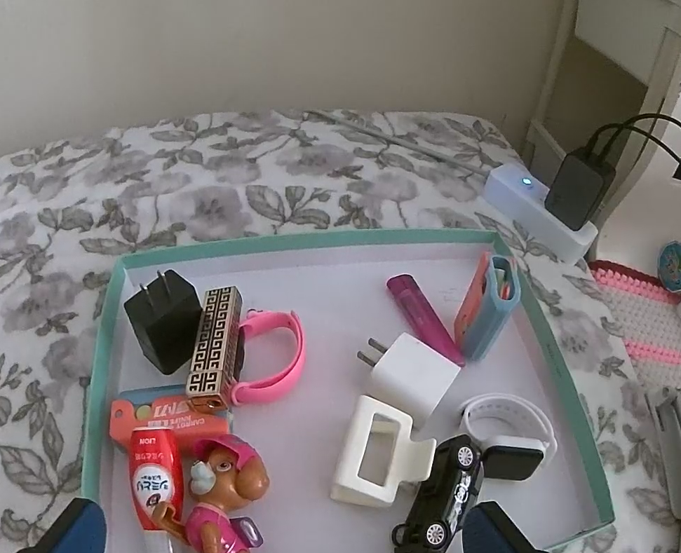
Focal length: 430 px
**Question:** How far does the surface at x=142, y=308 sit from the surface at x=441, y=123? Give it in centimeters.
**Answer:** 44.0 cm

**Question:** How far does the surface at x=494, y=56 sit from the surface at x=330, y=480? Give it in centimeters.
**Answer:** 57.4 cm

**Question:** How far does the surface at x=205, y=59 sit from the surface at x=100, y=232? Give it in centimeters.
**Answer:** 28.2 cm

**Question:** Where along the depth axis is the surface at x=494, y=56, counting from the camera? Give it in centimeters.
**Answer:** 52.7 cm

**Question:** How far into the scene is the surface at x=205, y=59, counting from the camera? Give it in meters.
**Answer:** 0.485 m

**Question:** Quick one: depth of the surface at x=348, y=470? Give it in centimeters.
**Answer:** 19.4 cm

